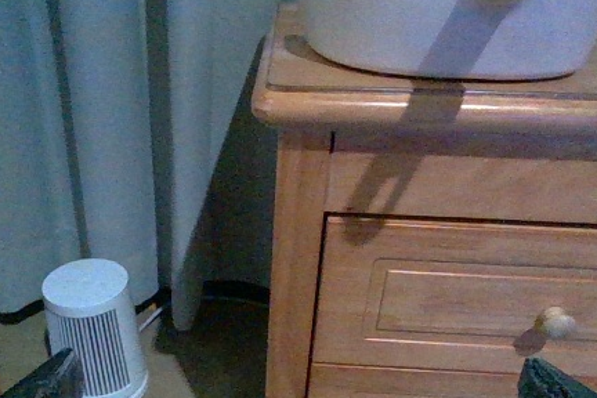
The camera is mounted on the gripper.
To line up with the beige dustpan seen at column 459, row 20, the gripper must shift right.
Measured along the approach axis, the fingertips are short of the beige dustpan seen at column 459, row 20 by 30.1 cm.
